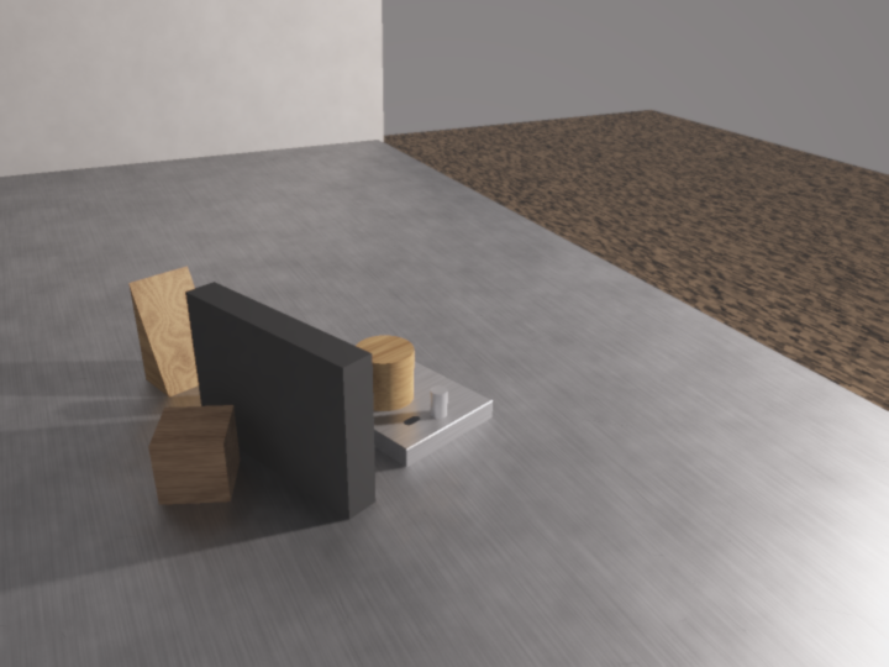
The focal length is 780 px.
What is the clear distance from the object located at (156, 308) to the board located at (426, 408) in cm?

Approximately 12.3 centimeters.

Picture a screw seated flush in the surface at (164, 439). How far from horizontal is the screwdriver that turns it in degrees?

Approximately 90°.

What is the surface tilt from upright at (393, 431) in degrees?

Approximately 89°.

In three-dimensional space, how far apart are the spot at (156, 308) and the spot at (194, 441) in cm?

Approximately 18.9 centimeters.

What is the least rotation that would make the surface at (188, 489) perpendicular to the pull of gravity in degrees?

Approximately 90°.

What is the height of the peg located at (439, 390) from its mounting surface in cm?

Approximately 2.3 centimeters.

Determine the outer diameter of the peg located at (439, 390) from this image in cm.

Approximately 1.4 centimeters.

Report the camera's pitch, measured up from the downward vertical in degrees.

Approximately 63°.

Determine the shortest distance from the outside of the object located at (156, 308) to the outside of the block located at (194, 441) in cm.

Approximately 10.0 centimeters.

